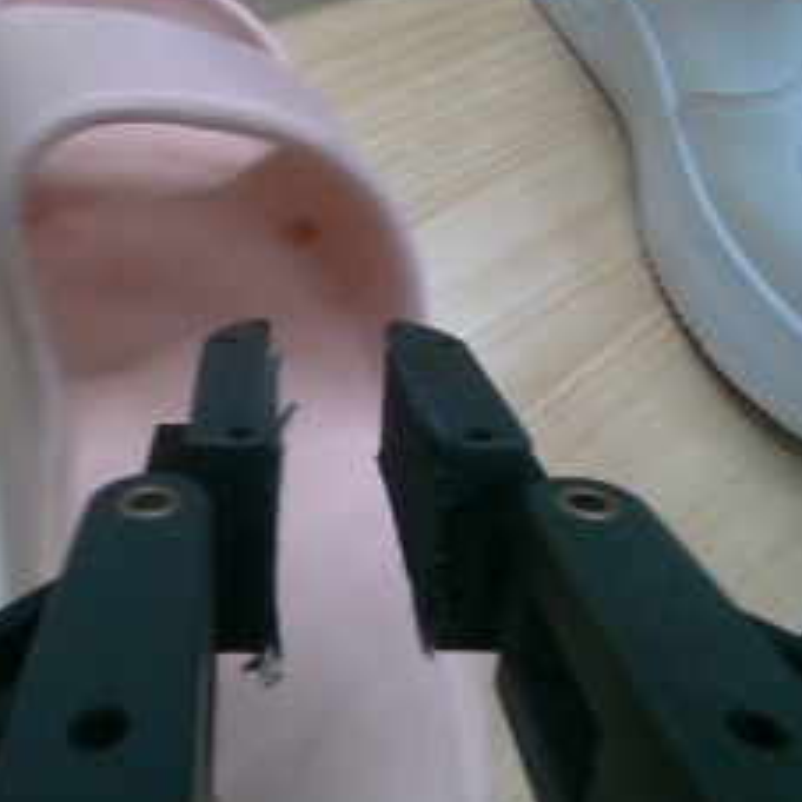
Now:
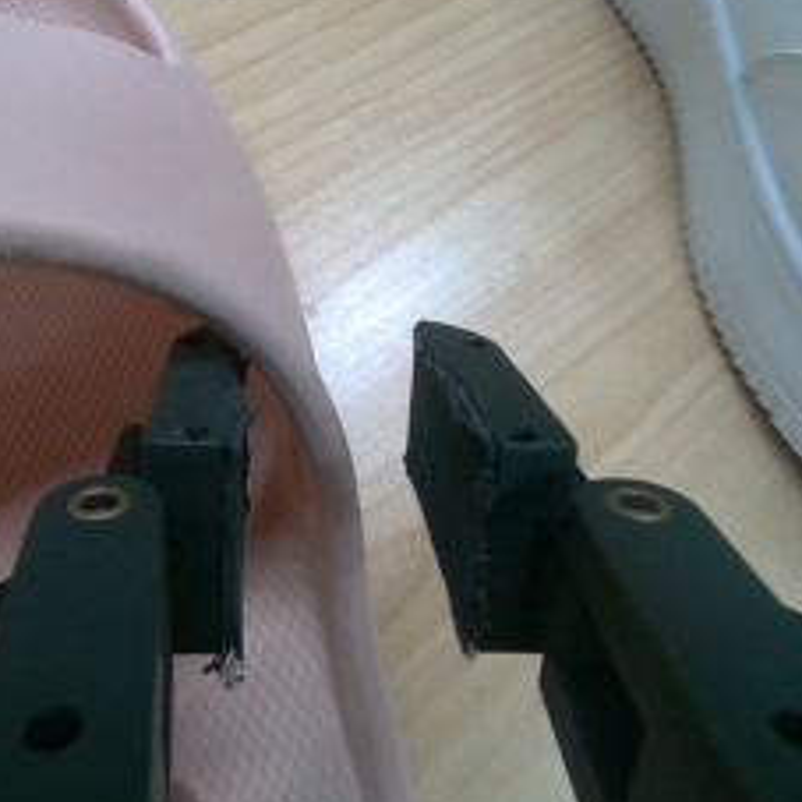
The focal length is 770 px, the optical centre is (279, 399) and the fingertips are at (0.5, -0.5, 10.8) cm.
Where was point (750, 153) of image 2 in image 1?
[683, 160]
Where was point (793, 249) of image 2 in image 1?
[713, 222]
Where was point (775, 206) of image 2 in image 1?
[700, 195]
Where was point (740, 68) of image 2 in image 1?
[675, 104]
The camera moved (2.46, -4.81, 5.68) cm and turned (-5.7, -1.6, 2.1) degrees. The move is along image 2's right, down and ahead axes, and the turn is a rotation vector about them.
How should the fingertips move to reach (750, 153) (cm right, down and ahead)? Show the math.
Same point in image 1: (683, 160)
Lens distortion: small
With the camera's turn undone = (683, 160) rotated by (5.7, 1.6, -2.1) degrees = (716, 52)
Disparity in y = 52 - 153 = -101 px
Pixels from centre = 52 - 399 = -347 px
Depth = (focal length * move down - pixels from centre * move ahead) / disparity = (770 * (-4.81) - (-347) * 5.68) / (-101) = (-3703.7 - (-1970.96)) / (-101) = -1732.74 / (-101) = 17.2 cm
Right of the camera = (x - centre x) * depth / focal length = (750 - 279) * 17.2 / 770 = 10.5 cm
Down from the camera = (y - centre y) * depth / focal length = (153 - 399) * 17.2 / 770 = -5.5 cm
Offset = (right, down, depth) - fingertips = (10.5, -5.5, 17.2) - (0.5, -0.5, 10.8) = (10.0, -5.0, 6.4) cm
Would the fingertips close on that exact spot? no
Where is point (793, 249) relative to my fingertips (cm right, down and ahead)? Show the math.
Same point in image 1: (713, 222)
Lens distortion: small
With the camera's turn undone = (713, 222) rotated by (5.7, 1.6, -2.1) degrees = (747, 118)
Disparity in y = 118 - 249 = -131 px
Pixels from centre = 118 - 399 = -281 px
Depth = (focal length * move down - pixels from centre * move ahead) / disparity = (770 * (-4.81) - (-281) * 5.68) / (-131) = (-3703.7 - (-1596.08)) / (-131) = -2107.62 / (-131) = 16.1 cm
Right of the camera = (x - centre x) * depth / focal length = (793 - 279) * 16.1 / 770 = 10.7 cm
Down from the camera = (y - centre y) * depth / focal length = (249 - 399) * 16.1 / 770 = -3.1 cm
Offset = (right, down, depth) - fingertips = (10.7, -3.1, 16.1) - (0.5, -0.5, 10.8) = (10.2, -2.6, 5.3) cm
Would the fingertips close on that exact spot? no
